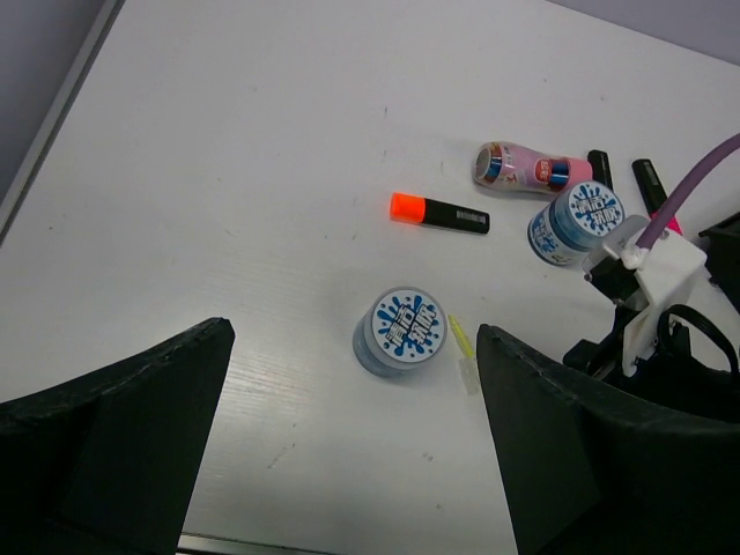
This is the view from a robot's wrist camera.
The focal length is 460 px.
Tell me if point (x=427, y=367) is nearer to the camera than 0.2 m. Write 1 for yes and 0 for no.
0
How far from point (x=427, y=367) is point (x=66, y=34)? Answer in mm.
About 503 mm
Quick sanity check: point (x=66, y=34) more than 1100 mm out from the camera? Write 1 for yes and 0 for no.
0
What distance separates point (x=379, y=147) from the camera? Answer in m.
About 0.483 m
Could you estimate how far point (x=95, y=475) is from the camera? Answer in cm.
About 7.8 cm
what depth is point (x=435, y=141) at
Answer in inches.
About 19.7 in
